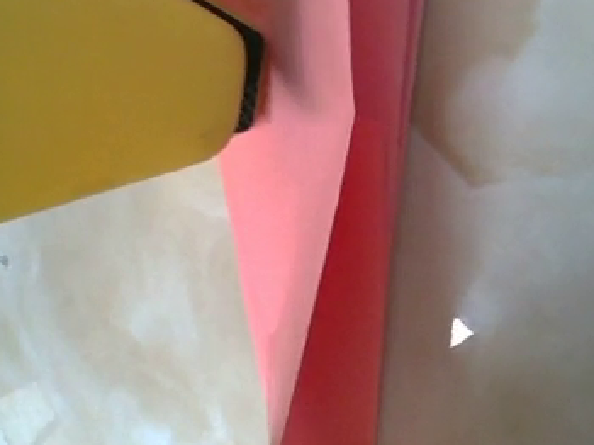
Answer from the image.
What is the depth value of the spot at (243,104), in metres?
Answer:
About 0.09 metres
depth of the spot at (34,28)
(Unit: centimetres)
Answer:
About 6 centimetres
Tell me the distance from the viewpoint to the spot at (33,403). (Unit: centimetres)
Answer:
About 17 centimetres
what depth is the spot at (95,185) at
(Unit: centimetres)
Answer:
About 7 centimetres
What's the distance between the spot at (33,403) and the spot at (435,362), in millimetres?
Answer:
About 124 millimetres
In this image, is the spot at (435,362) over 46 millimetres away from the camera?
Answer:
Yes
